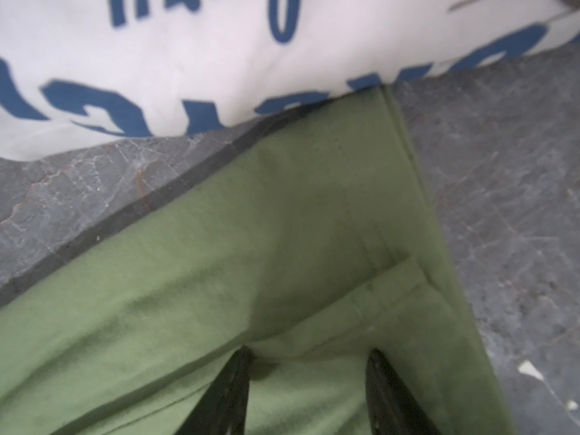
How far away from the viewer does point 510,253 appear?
8.1 centimetres

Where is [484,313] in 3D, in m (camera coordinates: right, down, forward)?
(0.066, 0.031, 0.086)

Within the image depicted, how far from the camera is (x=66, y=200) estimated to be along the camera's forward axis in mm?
121

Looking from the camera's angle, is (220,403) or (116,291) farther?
(116,291)

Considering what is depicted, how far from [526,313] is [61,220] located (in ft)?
0.604

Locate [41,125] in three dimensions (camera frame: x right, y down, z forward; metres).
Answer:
(-0.070, -0.025, 0.080)

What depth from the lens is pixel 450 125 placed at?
0.265 feet

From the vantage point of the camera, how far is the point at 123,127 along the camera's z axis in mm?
73

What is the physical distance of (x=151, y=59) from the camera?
5.5 cm

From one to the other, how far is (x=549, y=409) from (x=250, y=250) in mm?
115

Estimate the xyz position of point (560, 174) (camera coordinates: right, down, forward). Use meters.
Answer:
(0.084, -0.013, 0.075)

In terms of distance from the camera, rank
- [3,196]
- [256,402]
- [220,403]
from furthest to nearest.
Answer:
[3,196] > [256,402] > [220,403]

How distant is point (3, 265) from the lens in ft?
0.443

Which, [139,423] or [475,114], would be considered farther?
[139,423]

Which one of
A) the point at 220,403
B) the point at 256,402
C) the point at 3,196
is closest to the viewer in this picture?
the point at 220,403

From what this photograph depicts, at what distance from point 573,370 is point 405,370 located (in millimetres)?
55

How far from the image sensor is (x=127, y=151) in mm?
111

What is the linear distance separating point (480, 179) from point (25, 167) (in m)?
0.182

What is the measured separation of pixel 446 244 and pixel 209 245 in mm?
82

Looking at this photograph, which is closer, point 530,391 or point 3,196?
point 530,391

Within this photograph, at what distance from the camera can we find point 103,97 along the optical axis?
6.2 centimetres

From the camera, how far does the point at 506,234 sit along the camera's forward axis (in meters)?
0.081

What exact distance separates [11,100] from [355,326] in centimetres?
10.8
